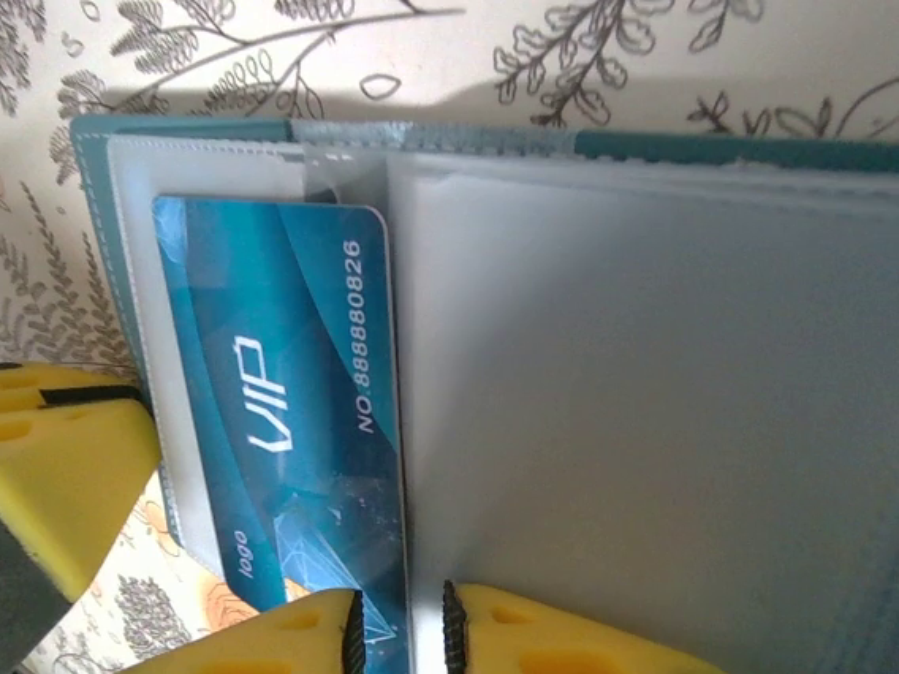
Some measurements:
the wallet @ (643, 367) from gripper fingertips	5.2 cm.
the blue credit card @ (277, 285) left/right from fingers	Left: 1.8 cm.
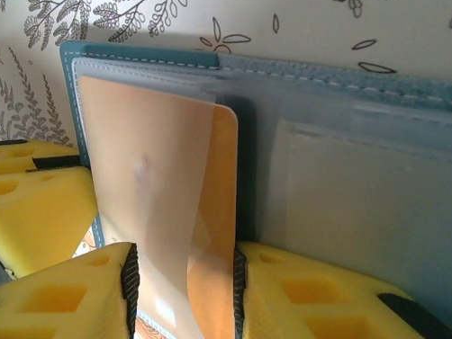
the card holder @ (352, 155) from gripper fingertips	5.2 cm.
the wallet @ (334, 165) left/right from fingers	Right: 2.8 cm.
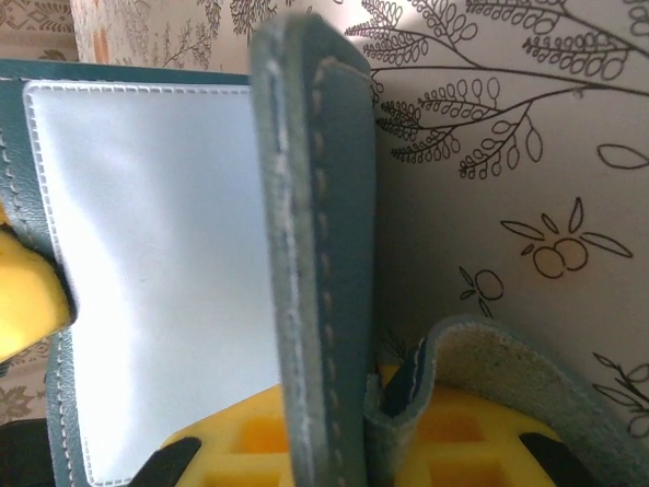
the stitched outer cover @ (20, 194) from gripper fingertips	7.8 cm.
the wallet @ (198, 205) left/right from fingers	Left: 3.5 cm.
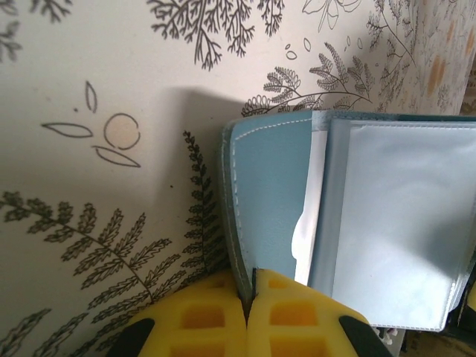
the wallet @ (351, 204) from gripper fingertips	5.7 cm.
